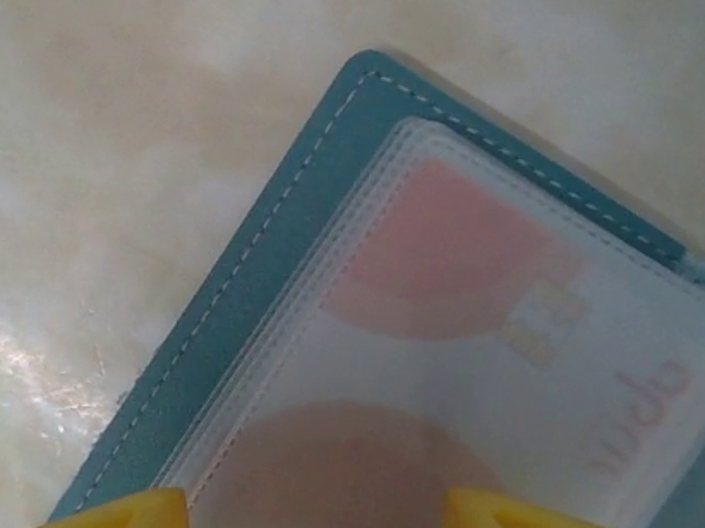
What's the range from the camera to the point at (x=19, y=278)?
113 millimeters.
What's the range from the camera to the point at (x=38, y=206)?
112 millimeters.
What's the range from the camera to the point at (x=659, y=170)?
108 millimeters.
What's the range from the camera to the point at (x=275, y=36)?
110 millimeters.
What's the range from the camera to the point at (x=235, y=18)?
111 millimeters.
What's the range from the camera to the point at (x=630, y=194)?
108 millimeters.
